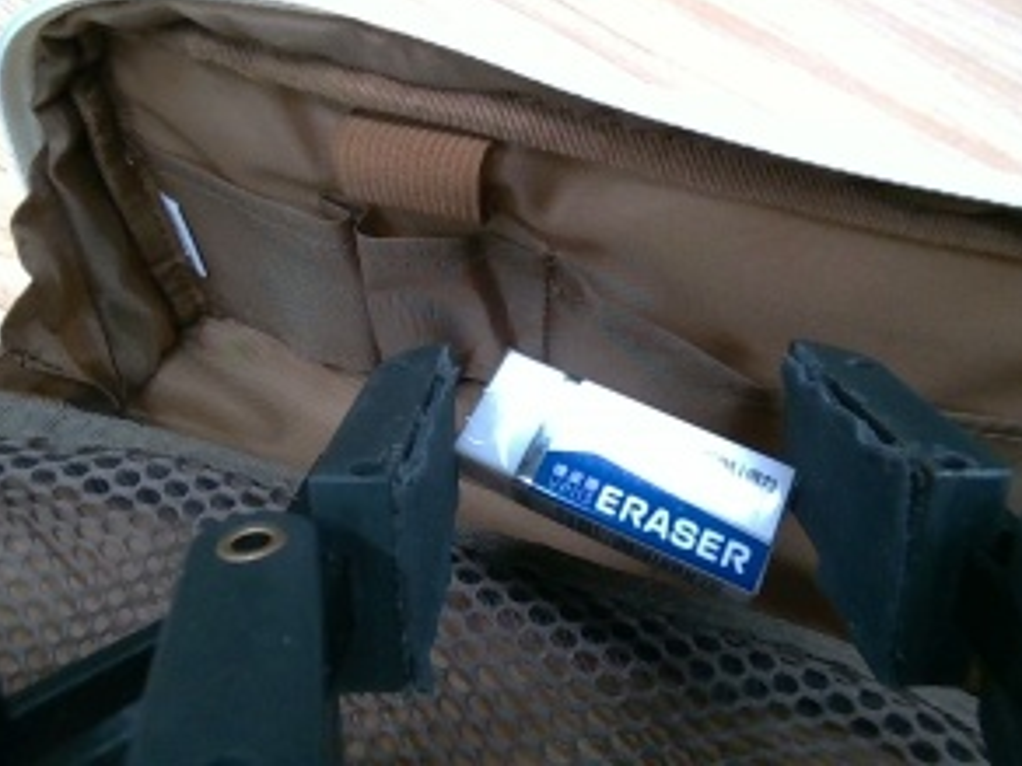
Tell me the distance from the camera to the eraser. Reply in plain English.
The estimated depth of the eraser from the camera is 8.3 cm.
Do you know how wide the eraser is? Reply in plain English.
The eraser has a width of 1.5 cm.
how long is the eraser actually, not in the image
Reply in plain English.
Judging from the image, the eraser is about 3.6 cm long.
